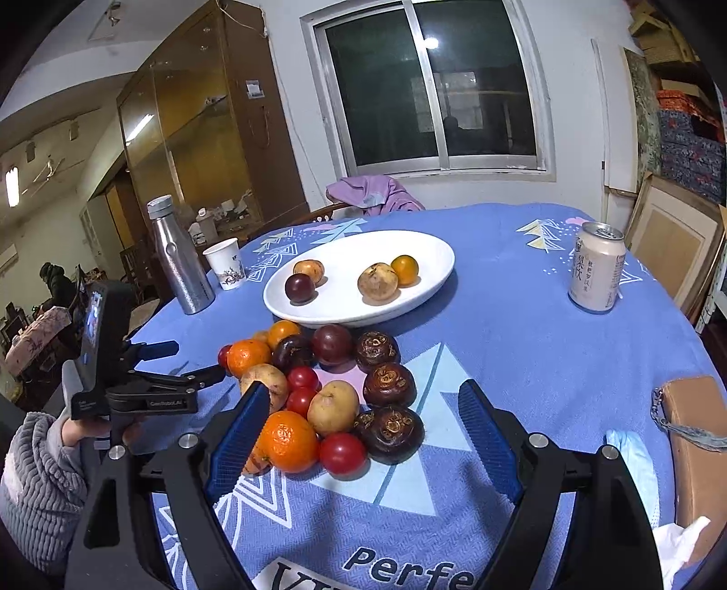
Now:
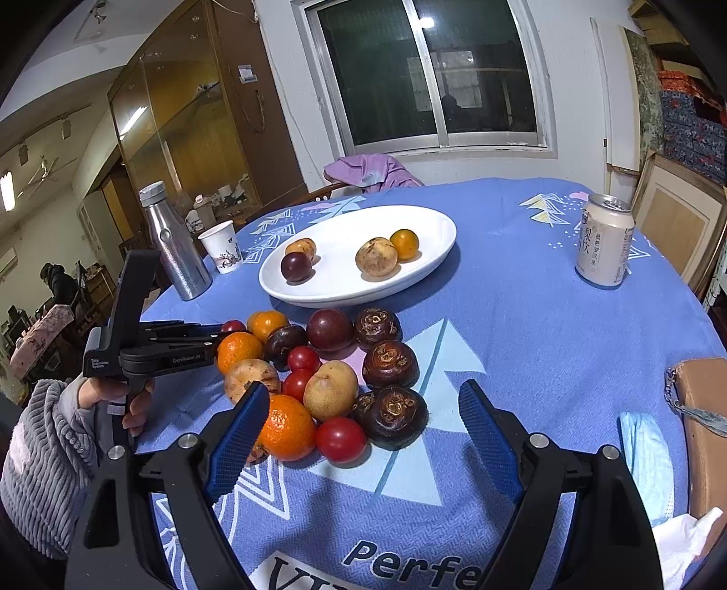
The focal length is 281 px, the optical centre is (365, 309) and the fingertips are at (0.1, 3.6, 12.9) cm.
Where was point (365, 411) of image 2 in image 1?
[365, 428]
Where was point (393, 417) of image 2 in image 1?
[392, 434]
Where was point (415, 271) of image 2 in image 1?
[414, 297]
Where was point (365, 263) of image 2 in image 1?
[367, 287]
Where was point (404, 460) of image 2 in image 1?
[401, 474]
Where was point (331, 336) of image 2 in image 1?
[335, 351]
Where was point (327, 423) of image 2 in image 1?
[330, 438]
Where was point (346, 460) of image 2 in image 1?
[346, 473]
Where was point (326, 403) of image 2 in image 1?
[329, 419]
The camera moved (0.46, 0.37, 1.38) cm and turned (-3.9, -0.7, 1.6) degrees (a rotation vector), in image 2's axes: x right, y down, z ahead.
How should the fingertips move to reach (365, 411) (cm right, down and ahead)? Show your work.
Same point in image 1: (365, 428)
Lens distortion: small
With the camera's turn undone = (365, 428) rotated by (3.9, 0.7, -1.6) degrees = (371, 406)
Disparity in x = 371 - 365 = 6 px, too small to triangulate
Depth: about 17.0 cm
Right of the camera: about 0.0 cm
Down from the camera: about 6.5 cm
From the fingertips = (right, down, depth) - fingertips = (0.0, 6.5, 17.0) - (0.1, 3.6, 12.9) = (-0.1, 2.9, 4.1) cm
Is that point where the fingertips would close? no
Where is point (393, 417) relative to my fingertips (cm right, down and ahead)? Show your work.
Same point in image 1: (392, 434)
Lens distortion: small
With the camera's turn undone = (392, 434) rotated by (3.9, 0.7, -1.6) degrees = (398, 411)
Disparity in y = 411 - 417 = -6 px, too small to triangulate
Depth: about 16.4 cm
Right of the camera: about 1.7 cm
Down from the camera: about 6.7 cm
From the fingertips = (right, down, depth) - fingertips = (1.7, 6.7, 16.4) - (0.1, 3.6, 12.9) = (1.6, 3.1, 3.5) cm
Is that point where the fingertips would close? no
